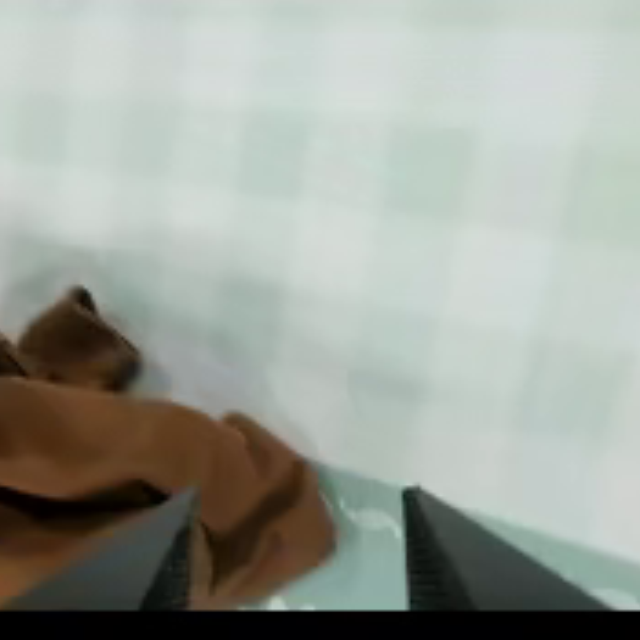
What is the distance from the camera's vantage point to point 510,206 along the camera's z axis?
0.341 m

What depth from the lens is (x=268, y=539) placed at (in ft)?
1.260

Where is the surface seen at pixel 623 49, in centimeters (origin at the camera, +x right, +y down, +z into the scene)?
(11.1, -9.9, 31.6)

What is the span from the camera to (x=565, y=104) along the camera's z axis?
32.8 centimetres

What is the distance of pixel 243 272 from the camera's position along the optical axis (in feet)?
1.354

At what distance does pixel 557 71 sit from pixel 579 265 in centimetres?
7.5

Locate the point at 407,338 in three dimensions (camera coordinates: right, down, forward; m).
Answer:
(0.039, 0.008, 0.370)

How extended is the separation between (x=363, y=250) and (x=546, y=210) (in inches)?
3.26

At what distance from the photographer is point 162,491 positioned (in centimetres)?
37.1

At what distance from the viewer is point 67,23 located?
0.462 metres

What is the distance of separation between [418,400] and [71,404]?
15.6cm

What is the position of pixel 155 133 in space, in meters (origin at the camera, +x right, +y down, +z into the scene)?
(-0.085, -0.096, 0.434)

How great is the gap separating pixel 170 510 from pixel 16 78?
388 mm

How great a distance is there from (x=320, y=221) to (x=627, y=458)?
0.166 m

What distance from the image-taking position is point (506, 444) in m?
0.350

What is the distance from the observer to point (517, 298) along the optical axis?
0.342 metres

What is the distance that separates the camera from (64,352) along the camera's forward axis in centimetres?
44.2

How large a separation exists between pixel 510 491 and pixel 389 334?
8.5 cm
